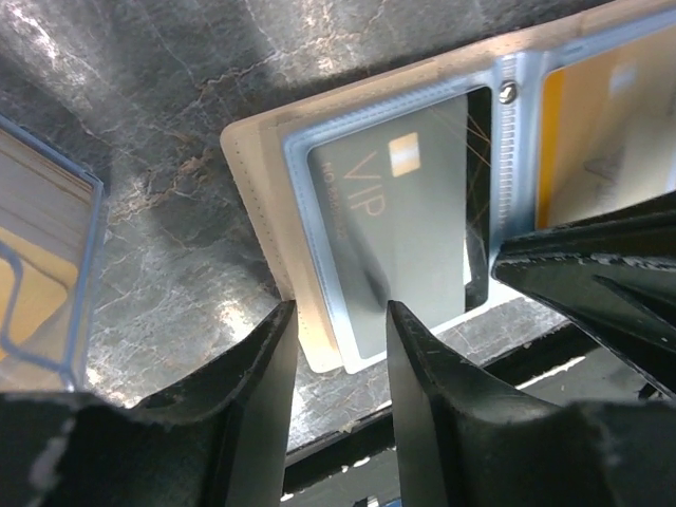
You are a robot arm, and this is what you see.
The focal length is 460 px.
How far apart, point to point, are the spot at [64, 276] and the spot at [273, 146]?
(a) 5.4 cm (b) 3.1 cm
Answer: a
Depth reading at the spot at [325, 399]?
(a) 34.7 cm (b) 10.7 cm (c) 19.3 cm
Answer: c
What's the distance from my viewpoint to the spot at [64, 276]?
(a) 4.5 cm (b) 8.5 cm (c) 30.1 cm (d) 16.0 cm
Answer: b
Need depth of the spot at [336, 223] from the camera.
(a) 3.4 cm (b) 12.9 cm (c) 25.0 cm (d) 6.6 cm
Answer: b
